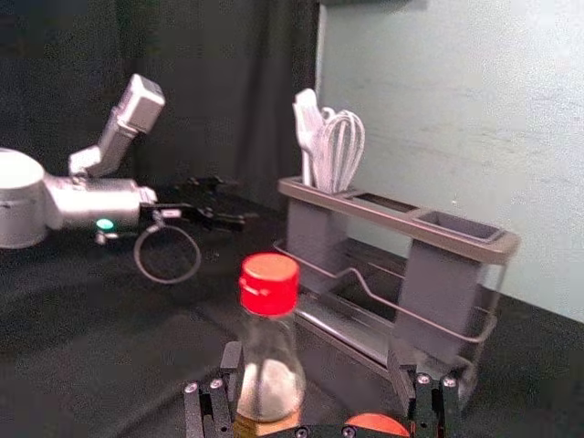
- Checking: how far is the surface at (485, 208) from my camera right now? (Unit: centimetres)
- Roughly 78.5 centimeters from the viewpoint.
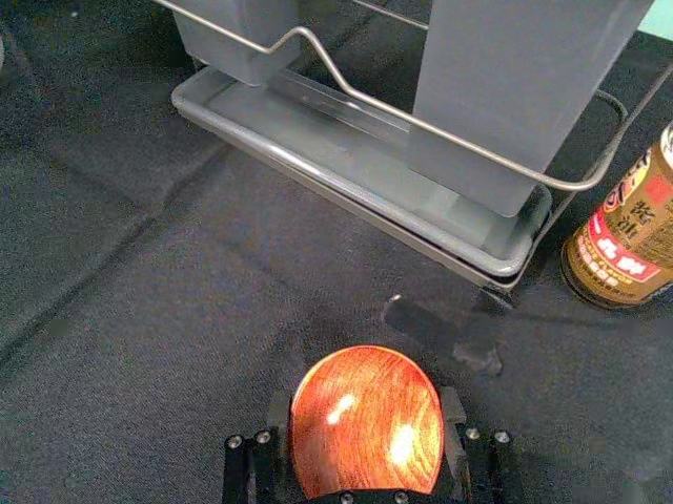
- Checking: how far is the surface at (498, 245) from my camera right now? (Unit: centimetres)
- Roughly 21.2 centimeters from the viewpoint.
